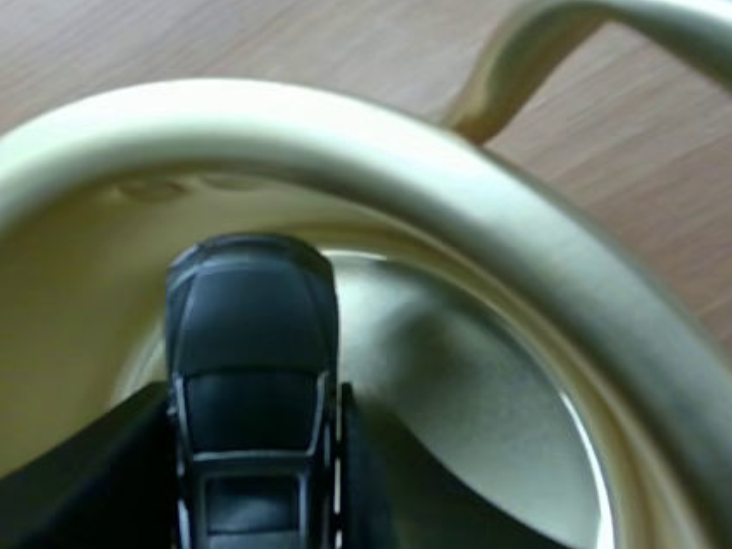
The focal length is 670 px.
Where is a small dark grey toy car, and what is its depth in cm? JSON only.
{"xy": [249, 410], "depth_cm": 9.8}
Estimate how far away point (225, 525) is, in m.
0.100
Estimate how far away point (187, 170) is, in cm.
9.8
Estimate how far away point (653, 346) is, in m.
0.072
